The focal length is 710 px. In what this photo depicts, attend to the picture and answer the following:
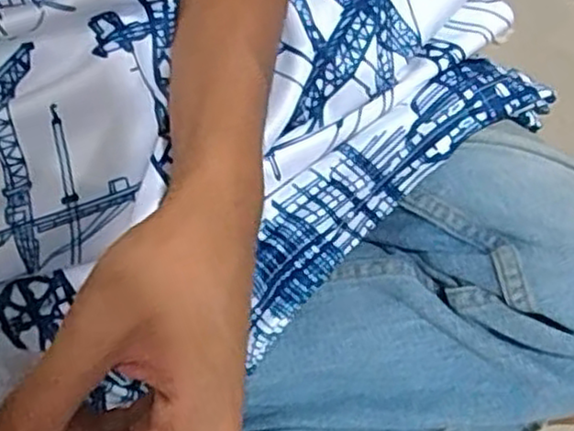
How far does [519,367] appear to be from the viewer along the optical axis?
380 millimetres

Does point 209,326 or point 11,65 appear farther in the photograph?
point 11,65

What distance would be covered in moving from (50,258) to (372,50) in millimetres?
208

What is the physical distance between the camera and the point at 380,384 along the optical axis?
412 mm

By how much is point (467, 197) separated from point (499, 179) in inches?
0.85

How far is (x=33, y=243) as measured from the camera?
1.090 ft

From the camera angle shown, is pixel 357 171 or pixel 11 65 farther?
pixel 357 171

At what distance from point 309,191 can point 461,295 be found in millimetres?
99

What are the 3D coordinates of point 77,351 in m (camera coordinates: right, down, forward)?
(-0.069, 0.043, 0.243)

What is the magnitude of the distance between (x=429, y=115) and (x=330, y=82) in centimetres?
6.0

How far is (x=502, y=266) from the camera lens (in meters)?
0.37

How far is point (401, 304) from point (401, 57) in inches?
5.62

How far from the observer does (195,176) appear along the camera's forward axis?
27.3 cm

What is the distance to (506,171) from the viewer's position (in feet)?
1.30

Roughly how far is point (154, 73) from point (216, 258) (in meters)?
0.13

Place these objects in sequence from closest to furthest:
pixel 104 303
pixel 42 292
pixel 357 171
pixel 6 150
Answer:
pixel 104 303
pixel 6 150
pixel 42 292
pixel 357 171

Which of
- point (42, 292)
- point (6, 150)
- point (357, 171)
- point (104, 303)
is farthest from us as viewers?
point (357, 171)

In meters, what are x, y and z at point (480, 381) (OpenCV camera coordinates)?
(0.102, 0.085, 0.391)

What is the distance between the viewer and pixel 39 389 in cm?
24.2

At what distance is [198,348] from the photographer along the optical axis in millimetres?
248

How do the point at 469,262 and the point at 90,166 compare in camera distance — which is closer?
the point at 90,166

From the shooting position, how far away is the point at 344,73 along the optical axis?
39.6 cm

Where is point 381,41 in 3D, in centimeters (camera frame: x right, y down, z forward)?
(5.6, -10.3, 40.7)
